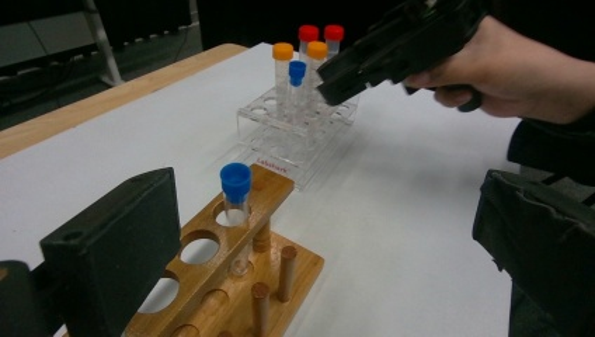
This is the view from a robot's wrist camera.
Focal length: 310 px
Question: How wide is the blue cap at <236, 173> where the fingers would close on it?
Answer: 1.5 cm.

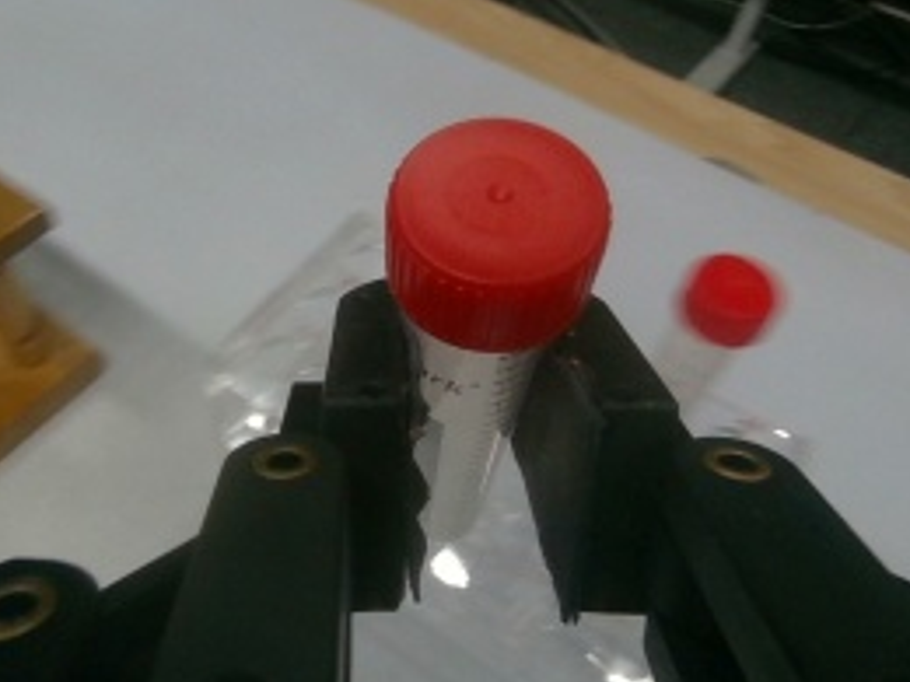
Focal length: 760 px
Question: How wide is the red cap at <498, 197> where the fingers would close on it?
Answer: 2.0 cm.

